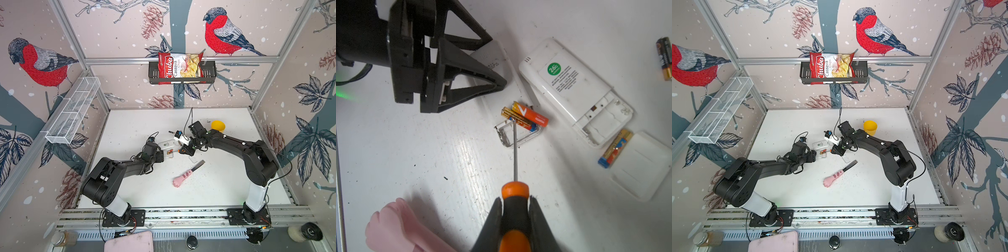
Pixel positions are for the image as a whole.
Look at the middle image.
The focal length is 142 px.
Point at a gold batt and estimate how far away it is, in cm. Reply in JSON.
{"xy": [523, 122], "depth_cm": 15.6}
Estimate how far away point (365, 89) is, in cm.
24.5
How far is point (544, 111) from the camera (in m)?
0.17
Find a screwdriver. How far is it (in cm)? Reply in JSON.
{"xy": [514, 187], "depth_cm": 8.5}
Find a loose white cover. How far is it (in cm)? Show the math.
Pixel: (642, 165)
Opposite edges: (625, 189), (659, 141)
Apparent span = √((659 − 625)² + (189 − 141)²) = 59 px
Actual span ≈ 5.7 cm
Depth = focal length × actual span / apparent span = 142 × 5.7 / 59 = 13.7 cm
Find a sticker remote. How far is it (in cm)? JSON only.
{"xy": [570, 85], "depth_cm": 15.3}
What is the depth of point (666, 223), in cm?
13.1
